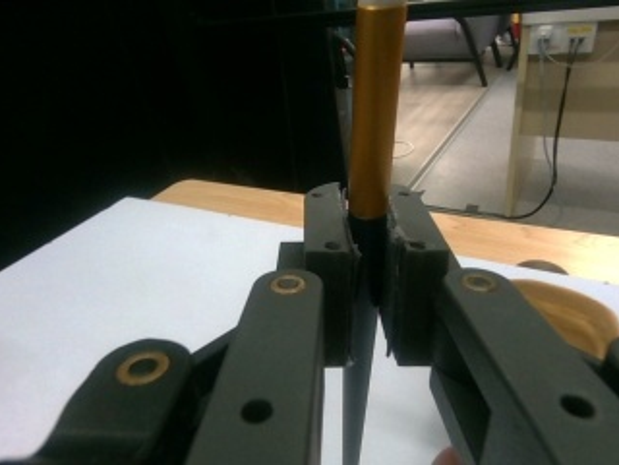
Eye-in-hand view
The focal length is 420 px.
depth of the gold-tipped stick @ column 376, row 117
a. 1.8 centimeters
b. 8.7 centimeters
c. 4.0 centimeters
b.
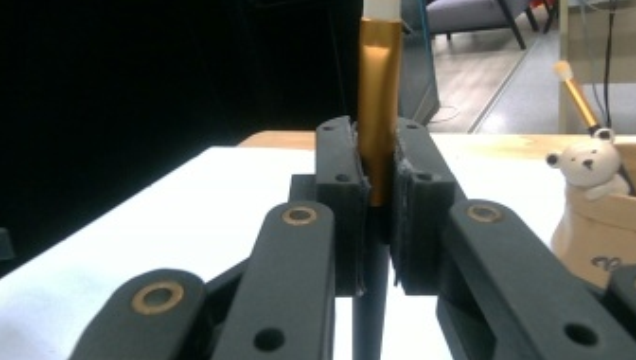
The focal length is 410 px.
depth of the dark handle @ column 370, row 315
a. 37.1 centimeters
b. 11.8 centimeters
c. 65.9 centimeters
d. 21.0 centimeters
b.
